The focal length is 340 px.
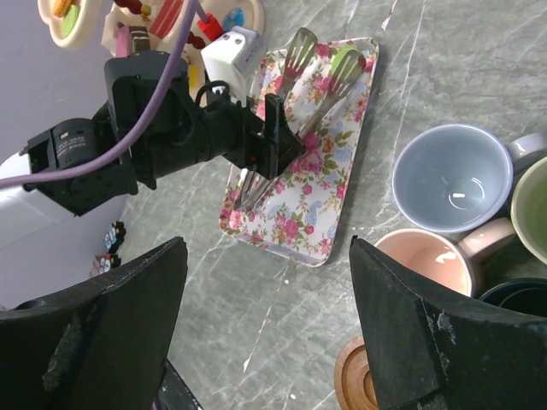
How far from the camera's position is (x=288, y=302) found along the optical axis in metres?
0.450

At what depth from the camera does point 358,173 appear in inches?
16.27

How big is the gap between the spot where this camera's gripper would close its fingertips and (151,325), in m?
0.059

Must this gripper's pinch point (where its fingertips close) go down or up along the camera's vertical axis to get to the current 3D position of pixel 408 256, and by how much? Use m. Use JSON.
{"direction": "down", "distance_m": 0.034}

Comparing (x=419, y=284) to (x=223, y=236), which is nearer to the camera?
(x=419, y=284)

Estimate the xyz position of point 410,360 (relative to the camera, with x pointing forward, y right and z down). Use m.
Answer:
(0.078, 0.031, 0.037)

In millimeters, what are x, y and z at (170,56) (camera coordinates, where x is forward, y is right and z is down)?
(277, -91, -121)

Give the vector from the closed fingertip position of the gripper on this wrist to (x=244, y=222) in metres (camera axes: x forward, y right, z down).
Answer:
(0.374, -0.051, 0.012)

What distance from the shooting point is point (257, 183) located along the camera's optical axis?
1.654 feet

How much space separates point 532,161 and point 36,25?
0.785m

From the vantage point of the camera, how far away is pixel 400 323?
8.5cm

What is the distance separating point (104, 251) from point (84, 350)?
862mm

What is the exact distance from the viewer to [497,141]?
0.787 feet

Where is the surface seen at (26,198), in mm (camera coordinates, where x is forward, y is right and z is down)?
(285, -218, -4)

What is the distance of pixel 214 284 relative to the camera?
55.2 cm

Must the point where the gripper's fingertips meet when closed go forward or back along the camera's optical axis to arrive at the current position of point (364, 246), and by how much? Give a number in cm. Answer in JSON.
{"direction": "back", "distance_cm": 2.0}

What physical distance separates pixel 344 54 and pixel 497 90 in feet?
0.611

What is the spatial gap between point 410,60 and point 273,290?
342 mm

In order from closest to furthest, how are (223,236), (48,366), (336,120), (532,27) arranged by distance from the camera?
(48,366) < (532,27) < (336,120) < (223,236)

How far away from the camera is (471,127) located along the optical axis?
252 mm

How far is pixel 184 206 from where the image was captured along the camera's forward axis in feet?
2.095

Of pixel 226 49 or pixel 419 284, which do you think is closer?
pixel 419 284

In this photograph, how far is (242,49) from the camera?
0.341 metres

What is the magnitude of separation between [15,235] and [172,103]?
0.192 m

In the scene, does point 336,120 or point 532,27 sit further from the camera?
point 336,120

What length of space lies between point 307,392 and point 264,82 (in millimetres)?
453

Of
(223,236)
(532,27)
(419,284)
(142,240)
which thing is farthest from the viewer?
(142,240)
